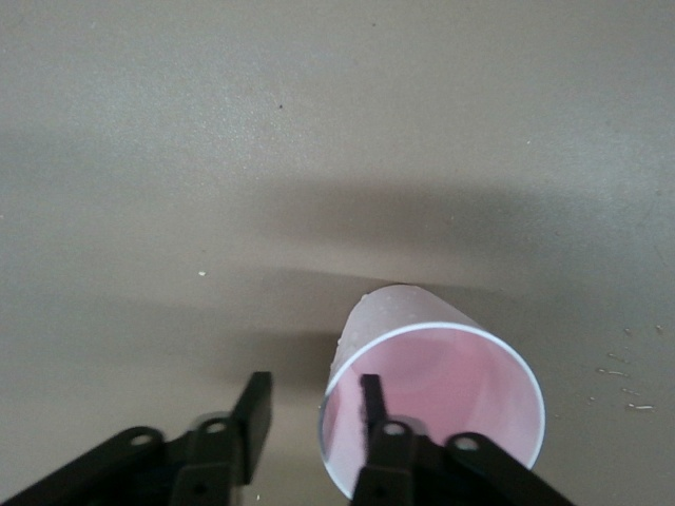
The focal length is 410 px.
Input: between the point at <468, 463> and the point at <159, 116> which is further from camera
Output: the point at <159, 116>
Input: between the point at <220, 45> and the point at <608, 314> which is further from camera
Output: the point at <608, 314>
Input: between the point at <77, 406> and the point at <560, 44> which is further from camera
Output: the point at <77, 406>
